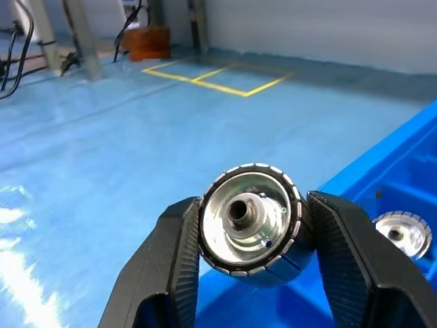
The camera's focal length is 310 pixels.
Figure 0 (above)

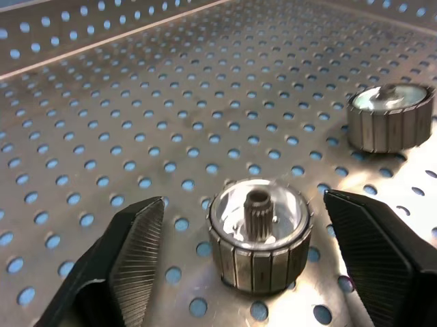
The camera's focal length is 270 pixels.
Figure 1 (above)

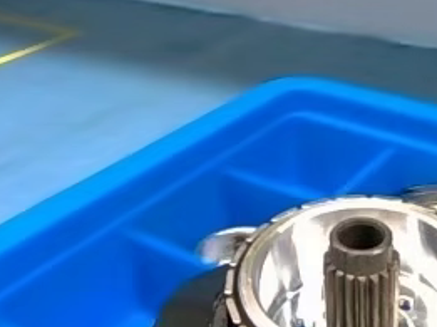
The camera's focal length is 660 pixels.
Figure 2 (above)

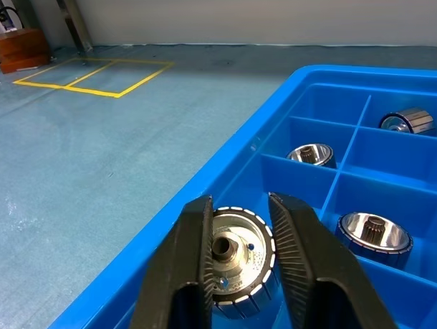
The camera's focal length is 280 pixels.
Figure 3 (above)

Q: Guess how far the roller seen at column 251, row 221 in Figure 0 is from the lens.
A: Estimated at 9 cm.
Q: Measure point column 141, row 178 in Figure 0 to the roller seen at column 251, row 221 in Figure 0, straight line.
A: Approximately 30 cm.
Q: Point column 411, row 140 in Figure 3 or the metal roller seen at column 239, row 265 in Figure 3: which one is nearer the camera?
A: The metal roller seen at column 239, row 265 in Figure 3.
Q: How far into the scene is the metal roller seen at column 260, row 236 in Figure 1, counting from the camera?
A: It's 9 cm away.
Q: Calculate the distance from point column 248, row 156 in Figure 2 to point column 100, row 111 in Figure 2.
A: The distance is about 25 cm.
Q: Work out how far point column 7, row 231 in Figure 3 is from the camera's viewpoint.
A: Roughly 30 cm from the viewpoint.
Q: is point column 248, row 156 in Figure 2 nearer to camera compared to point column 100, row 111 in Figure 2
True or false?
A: True
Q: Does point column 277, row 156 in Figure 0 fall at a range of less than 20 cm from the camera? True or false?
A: False
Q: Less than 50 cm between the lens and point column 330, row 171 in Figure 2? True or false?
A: True
